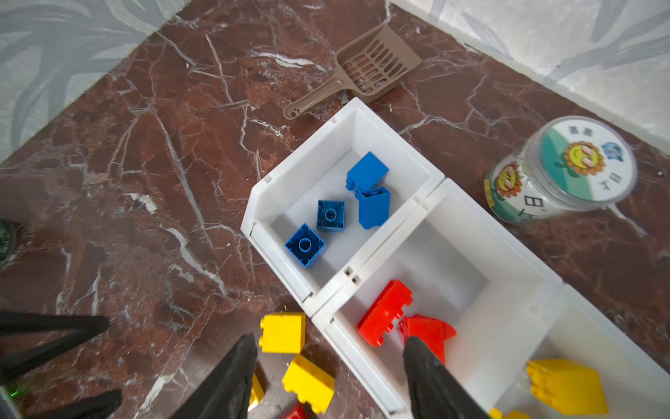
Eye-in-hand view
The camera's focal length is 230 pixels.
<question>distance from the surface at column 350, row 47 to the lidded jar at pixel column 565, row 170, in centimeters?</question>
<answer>29.3 cm</answer>
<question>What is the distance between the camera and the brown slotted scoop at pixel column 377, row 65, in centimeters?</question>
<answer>35.3 cm</answer>
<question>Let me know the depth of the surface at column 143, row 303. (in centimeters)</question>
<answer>28.3 cm</answer>
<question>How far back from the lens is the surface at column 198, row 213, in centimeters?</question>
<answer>31.0 cm</answer>
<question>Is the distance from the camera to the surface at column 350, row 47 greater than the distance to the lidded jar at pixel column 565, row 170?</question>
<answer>yes</answer>
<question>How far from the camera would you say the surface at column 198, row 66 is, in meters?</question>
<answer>0.376 m</answer>
